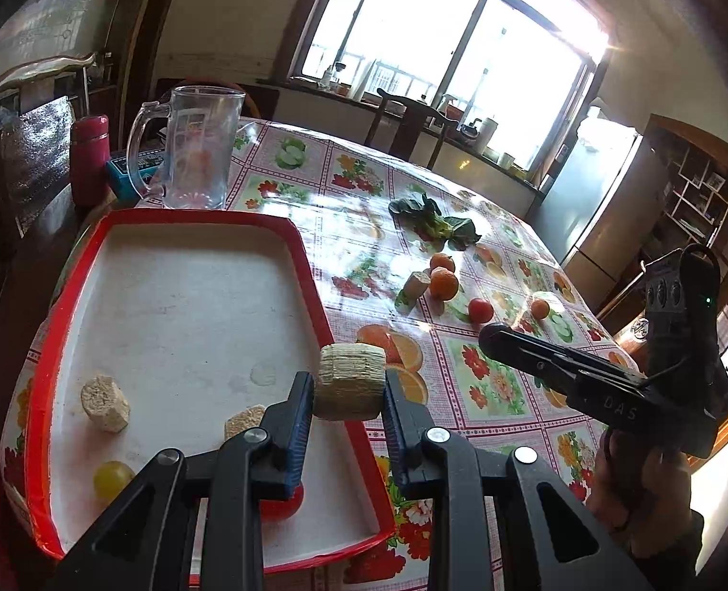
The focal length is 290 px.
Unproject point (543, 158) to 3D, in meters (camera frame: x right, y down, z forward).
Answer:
(1.258, -0.953, 1.606)

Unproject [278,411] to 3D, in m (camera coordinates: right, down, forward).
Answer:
(-0.028, 0.039, 0.089)

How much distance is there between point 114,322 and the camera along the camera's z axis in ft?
0.54

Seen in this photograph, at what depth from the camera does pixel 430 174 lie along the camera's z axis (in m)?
0.60

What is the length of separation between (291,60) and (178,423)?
175.0 centimetres

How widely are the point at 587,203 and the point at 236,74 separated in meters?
2.11

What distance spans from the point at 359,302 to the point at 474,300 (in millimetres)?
150

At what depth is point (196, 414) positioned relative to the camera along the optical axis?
152 mm

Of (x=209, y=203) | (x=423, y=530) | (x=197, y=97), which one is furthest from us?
(x=209, y=203)

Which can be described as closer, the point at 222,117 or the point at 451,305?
the point at 222,117

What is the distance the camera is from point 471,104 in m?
1.45

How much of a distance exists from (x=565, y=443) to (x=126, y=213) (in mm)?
538

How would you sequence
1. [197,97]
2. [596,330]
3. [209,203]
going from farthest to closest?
[596,330]
[209,203]
[197,97]

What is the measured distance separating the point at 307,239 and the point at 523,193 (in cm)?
189.3

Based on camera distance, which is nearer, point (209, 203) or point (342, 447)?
point (342, 447)

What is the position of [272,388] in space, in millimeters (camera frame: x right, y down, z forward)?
(-63, 64, 189)

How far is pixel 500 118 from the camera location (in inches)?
59.16

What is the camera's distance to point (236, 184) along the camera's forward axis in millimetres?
369

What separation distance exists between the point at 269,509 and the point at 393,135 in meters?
1.66

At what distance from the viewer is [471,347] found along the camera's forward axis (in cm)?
30.9

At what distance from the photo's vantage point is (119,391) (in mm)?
116

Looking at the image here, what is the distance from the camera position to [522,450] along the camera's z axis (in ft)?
0.22
